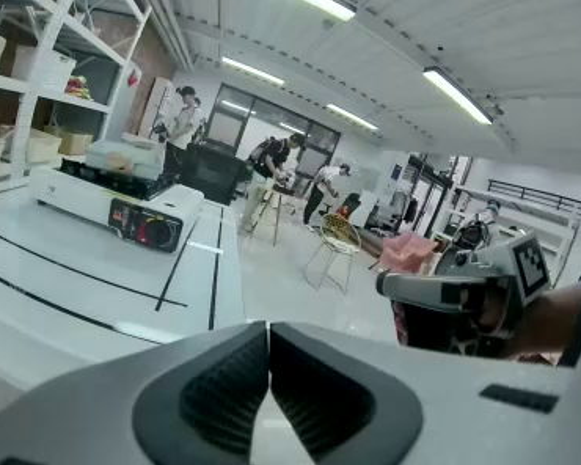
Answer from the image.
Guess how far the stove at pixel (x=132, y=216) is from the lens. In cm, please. 36.4 centimetres
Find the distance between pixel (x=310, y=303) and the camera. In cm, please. 224.5 centimetres
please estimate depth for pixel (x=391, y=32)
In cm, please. 191.3 centimetres
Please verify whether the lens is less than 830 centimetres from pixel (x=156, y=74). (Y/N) Y
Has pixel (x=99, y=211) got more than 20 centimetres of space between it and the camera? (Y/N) Y
